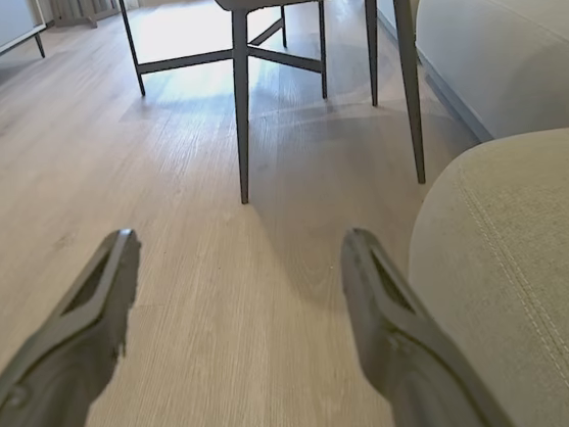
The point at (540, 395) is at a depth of 31.6 cm.
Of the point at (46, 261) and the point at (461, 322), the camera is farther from the point at (46, 261).
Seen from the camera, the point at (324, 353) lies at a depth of 75.3 cm.
